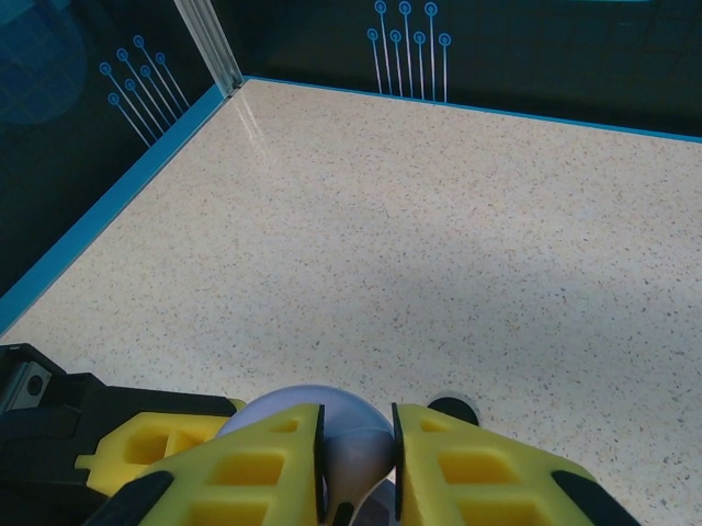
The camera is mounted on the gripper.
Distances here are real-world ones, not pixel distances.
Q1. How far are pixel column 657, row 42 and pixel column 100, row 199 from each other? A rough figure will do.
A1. About 78 centimetres

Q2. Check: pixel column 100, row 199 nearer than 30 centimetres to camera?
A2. No

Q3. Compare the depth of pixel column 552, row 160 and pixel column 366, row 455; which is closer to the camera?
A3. Pixel column 366, row 455

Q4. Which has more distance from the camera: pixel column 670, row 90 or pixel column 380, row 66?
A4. Pixel column 380, row 66

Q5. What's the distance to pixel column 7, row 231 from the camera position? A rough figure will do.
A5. About 59 centimetres

